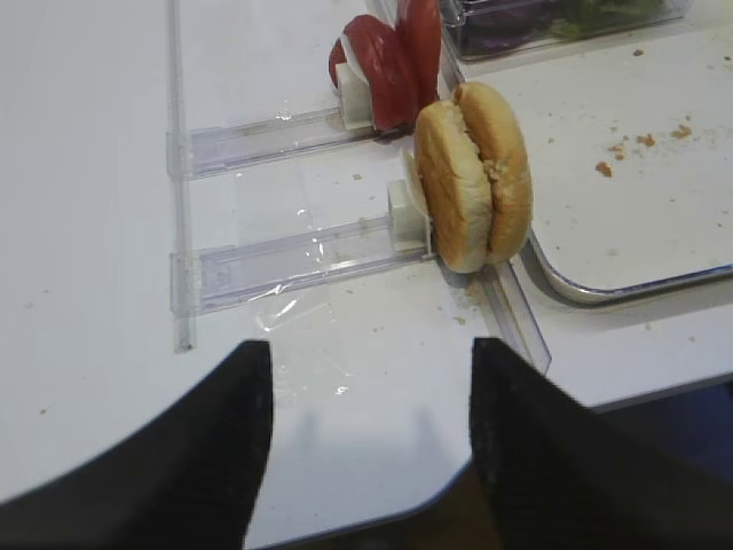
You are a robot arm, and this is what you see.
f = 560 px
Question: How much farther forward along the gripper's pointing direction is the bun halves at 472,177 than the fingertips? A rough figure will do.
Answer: 14cm

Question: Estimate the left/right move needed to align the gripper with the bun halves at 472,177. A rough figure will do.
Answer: 5cm right

